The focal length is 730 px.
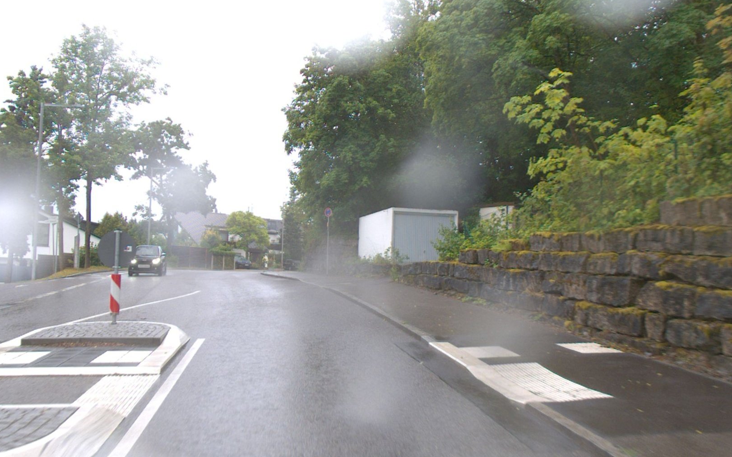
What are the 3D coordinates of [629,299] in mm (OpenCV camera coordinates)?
(3737, 958, 10377)

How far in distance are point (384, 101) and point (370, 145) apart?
7.50 m

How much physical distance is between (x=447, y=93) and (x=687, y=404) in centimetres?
1816

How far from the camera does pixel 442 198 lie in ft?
120

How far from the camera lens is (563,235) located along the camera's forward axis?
523 inches

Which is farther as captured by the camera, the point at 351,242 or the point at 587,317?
the point at 351,242

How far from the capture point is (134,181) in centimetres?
1165

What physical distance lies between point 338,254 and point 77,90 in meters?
19.9

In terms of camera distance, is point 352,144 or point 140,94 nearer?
point 352,144

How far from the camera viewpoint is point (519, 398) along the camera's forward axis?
6862 millimetres

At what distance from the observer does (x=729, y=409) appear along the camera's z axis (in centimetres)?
600

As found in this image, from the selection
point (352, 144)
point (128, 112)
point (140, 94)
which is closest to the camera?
point (352, 144)

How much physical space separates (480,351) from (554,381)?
1685mm

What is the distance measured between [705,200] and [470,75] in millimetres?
14828

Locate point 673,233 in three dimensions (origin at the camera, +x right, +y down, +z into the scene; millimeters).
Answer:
(4099, 67, 9779)

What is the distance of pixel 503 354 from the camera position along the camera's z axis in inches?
355

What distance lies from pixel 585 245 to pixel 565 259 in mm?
675

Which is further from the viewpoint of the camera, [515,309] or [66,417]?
[515,309]

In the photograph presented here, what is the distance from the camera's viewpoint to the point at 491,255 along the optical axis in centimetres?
1689

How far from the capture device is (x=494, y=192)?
132 feet

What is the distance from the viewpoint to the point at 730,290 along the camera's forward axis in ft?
27.2

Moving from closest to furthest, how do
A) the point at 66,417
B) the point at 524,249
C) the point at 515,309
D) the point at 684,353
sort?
the point at 66,417
the point at 684,353
the point at 515,309
the point at 524,249

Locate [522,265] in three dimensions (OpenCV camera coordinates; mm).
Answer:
(3140, 710, 14609)
